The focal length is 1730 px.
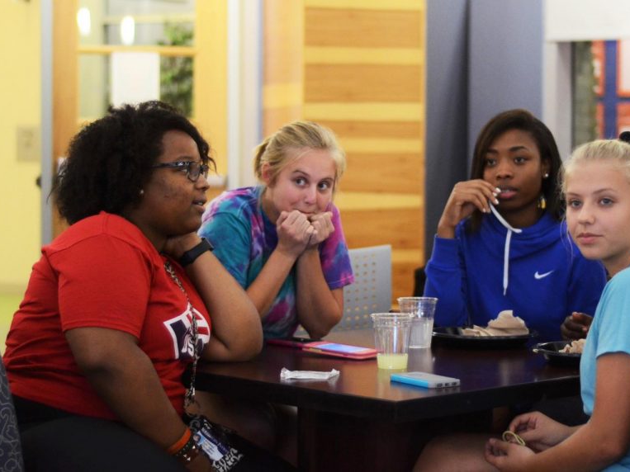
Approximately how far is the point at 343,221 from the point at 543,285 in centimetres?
339

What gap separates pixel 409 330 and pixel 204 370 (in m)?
0.42

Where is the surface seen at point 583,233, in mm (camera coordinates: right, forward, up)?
(484, 3114, 4)

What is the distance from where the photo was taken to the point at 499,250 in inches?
181

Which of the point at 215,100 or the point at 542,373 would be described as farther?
the point at 215,100

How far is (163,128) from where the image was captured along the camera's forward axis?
11.3 ft

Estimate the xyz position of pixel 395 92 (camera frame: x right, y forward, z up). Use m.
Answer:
(0.36, 7.79, 0.65)

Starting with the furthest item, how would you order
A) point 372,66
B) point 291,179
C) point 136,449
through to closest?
1. point 372,66
2. point 291,179
3. point 136,449

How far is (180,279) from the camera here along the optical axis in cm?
356

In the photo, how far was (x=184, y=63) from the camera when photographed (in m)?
8.57

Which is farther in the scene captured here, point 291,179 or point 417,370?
point 291,179

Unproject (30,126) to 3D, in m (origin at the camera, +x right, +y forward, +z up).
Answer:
(-1.37, 8.33, 0.53)

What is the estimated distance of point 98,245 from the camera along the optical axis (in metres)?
3.06

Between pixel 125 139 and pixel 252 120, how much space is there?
5.38 meters

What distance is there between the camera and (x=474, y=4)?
870 centimetres

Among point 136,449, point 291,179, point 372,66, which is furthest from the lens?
point 372,66

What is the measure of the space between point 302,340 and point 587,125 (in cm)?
467

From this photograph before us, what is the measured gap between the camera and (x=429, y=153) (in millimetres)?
8514

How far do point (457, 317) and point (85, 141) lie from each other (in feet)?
5.06

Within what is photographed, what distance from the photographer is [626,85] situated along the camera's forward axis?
1006cm

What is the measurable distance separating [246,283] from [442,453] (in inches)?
40.2

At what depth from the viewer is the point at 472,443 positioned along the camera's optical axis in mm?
3324

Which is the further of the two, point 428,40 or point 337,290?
point 428,40
